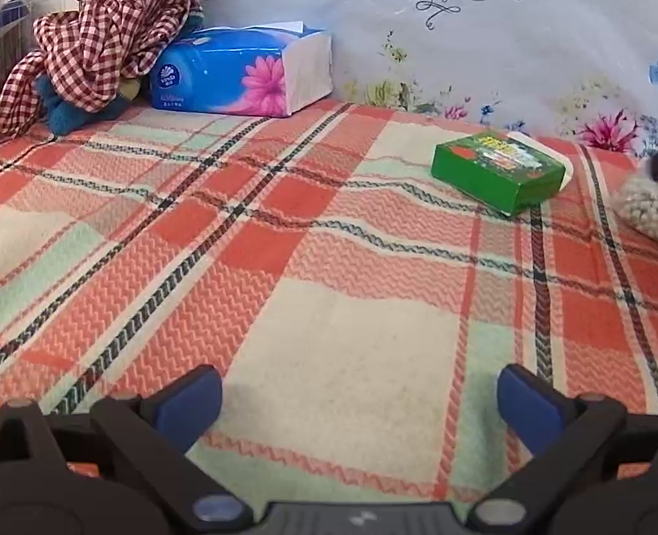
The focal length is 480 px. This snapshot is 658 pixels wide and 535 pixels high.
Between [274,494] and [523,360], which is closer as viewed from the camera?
[274,494]

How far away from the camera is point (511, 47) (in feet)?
1.152

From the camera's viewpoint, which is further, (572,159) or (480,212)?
(572,159)

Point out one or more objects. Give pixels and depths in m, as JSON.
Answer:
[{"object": "plaid tablecloth", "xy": [308, 242], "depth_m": 0.220}, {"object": "small green box", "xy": [497, 171], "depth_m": 0.243}, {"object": "blue tissue pack", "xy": [240, 72], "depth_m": 0.339}, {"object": "red checked cloth", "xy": [115, 30], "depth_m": 0.304}]

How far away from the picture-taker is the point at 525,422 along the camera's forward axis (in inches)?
4.44

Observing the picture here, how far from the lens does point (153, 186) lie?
0.852ft

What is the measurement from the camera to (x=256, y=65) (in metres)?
0.333

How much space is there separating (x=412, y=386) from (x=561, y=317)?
0.255 ft

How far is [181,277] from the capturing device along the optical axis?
0.196 meters

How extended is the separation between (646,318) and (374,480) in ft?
0.487

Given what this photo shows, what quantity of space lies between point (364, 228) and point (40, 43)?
298mm

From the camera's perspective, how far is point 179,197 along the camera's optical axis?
249 mm

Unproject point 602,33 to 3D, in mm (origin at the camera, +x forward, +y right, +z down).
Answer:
(317, 225, -195)

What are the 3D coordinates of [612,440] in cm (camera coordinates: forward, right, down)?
(7.4, 5.2, 3.3)

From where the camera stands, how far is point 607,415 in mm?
79

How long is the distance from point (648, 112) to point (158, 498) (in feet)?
1.454

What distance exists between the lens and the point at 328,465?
5.11 inches

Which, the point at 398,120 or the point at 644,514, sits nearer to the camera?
the point at 644,514
